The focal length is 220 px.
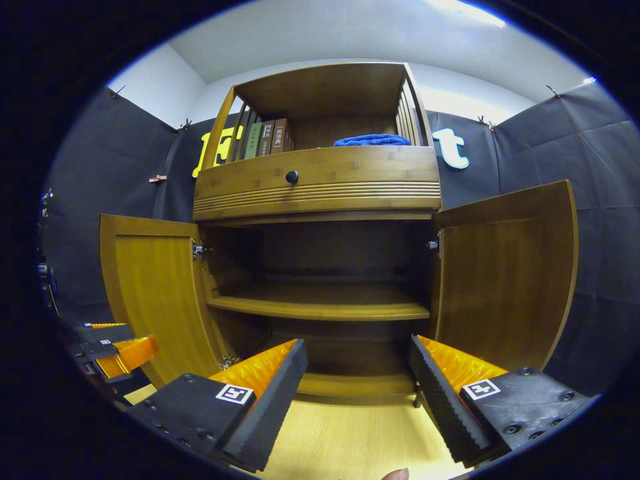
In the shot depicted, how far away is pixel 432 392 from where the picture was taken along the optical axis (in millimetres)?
72

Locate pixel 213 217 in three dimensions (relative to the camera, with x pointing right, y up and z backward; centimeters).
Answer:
(-25.2, 5.9, -45.3)

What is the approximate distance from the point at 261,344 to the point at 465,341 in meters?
0.718

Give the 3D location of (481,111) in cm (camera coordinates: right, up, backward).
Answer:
(106.6, 106.0, -90.9)

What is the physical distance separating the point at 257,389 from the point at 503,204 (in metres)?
0.284

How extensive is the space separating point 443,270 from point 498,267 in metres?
0.167

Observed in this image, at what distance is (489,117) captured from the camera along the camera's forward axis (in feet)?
2.937

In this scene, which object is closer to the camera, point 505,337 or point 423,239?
point 505,337

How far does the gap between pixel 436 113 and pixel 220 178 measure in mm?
1281

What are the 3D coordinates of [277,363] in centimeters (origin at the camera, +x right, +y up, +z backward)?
(-3.0, -8.5, -11.1)

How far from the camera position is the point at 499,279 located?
0.588 ft

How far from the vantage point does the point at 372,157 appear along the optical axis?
0.392 metres

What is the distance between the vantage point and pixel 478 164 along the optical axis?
2.948ft

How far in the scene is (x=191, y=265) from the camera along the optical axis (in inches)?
18.35

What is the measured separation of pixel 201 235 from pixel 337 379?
2.023 feet

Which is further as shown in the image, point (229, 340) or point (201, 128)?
point (201, 128)

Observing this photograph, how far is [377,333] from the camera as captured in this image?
768mm

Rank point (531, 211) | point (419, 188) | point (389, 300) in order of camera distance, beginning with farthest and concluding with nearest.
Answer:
point (389, 300)
point (419, 188)
point (531, 211)

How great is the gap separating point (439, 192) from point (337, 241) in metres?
0.484

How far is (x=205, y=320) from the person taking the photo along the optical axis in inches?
18.92

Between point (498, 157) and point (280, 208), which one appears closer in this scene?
point (280, 208)

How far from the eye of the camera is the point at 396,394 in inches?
16.74

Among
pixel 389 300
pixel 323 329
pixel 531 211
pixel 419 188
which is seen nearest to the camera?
pixel 531 211
